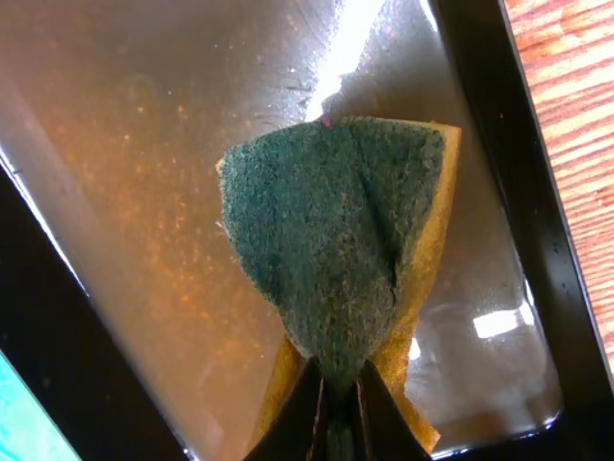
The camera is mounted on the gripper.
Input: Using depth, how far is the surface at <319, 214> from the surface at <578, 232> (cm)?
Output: roughly 10.8 cm
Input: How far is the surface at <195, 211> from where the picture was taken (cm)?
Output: roughly 16.5 cm
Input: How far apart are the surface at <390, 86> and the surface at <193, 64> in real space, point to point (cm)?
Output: roughly 6.9 cm
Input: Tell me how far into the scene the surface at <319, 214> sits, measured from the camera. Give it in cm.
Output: roughly 10.0 cm
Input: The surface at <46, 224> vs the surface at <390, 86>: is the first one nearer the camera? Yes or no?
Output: no
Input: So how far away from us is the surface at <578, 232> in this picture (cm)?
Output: roughly 14.6 cm
